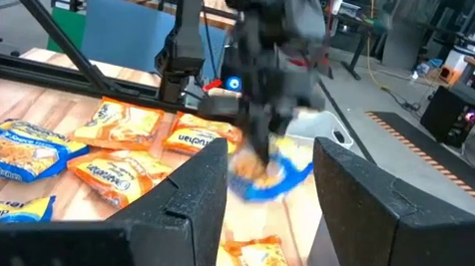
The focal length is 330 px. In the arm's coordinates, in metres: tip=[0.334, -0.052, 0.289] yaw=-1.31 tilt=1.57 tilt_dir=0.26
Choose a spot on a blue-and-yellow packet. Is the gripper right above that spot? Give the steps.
Blue-and-yellow packet: pixel (22, 152)
Where the gripper would land: below the picture
Offset right in the picture ≈ -0.249 m
Offset up in the picture ≈ 0.276 m
Picture right, in the arm's axes = (cos(yaw), sin(yaw)) = (cos(-1.31), sin(-1.31)) = (0.258, -0.966)
Picture up, in the arm's axes = (-sin(yaw), cos(yaw)) = (0.966, 0.258)
Move = offset right · picture right + offset up · picture up = -0.249 · (0.258, -0.966) + 0.276 · (0.966, 0.258) = (0.202, 0.312) m
New position = tip + move = (0.334, -0.052) + (0.202, 0.312) = (0.536, 0.260) m
Distance to move = √(0.202² + 0.312²) = 0.372 m
Lined up (within 0.02 m)? 0.372 ≥ 0.02, so no
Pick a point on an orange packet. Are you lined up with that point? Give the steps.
Orange packet: pixel (122, 172)
Where the gripper would land: below the picture
Offset right in the picture ≈ -0.121 m
Offset up in the picture ≈ 0.287 m
Picture right, in the arm's axes = (cos(yaw), sin(yaw)) = (cos(-1.31), sin(-1.31)) = (0.258, -0.966)
Picture up, in the arm's axes = (-sin(yaw), cos(yaw)) = (0.966, 0.258)
Move = offset right · picture right + offset up · picture up = -0.121 · (0.258, -0.966) + 0.287 · (0.966, 0.258) = (0.246, 0.191) m
New position = tip + move = (0.334, -0.052) + (0.246, 0.191) = (0.580, 0.139) m
Distance to move = √(0.246² + 0.191²) = 0.311 m
Lined up (within 0.02 m)? 0.311 ≥ 0.02, so no
